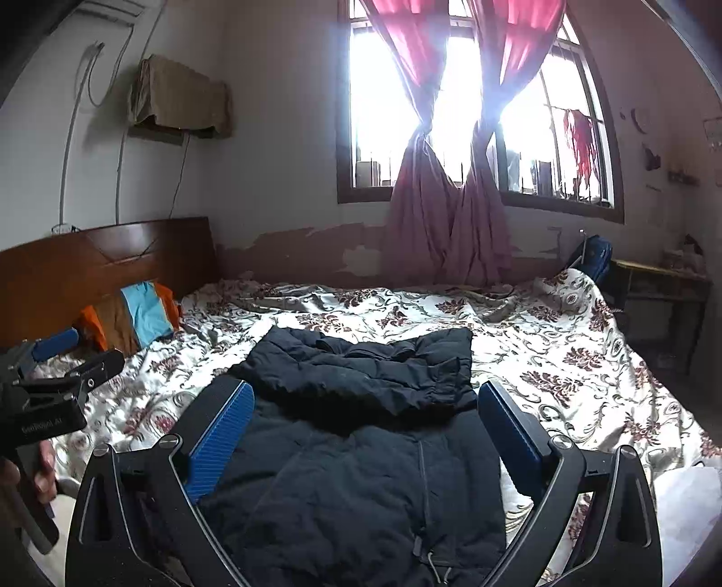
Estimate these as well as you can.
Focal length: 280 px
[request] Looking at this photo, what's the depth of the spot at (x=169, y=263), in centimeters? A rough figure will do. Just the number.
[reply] 122
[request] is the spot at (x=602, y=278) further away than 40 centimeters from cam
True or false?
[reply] True.
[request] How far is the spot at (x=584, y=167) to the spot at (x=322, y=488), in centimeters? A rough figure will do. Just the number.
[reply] 184
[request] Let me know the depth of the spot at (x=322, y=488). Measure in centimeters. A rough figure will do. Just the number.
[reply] 29
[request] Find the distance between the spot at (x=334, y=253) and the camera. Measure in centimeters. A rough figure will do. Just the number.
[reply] 154
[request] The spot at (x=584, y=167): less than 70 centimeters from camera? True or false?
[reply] False.
